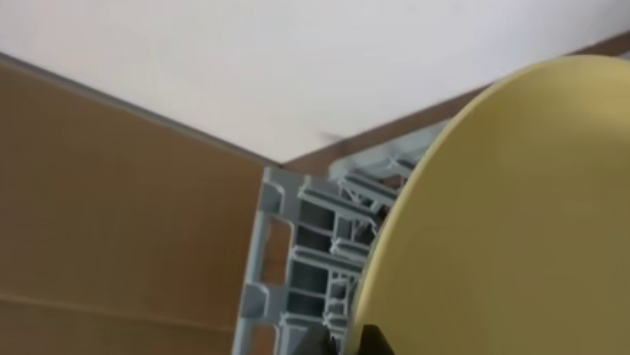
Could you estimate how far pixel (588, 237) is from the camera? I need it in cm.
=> 15.1 centimeters
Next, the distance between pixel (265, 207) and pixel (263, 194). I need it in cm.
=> 1.2 centimeters
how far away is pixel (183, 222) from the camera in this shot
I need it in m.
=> 0.540 meters
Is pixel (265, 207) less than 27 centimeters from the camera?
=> no
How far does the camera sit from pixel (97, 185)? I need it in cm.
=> 49.0 centimeters
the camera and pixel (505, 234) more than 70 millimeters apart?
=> yes
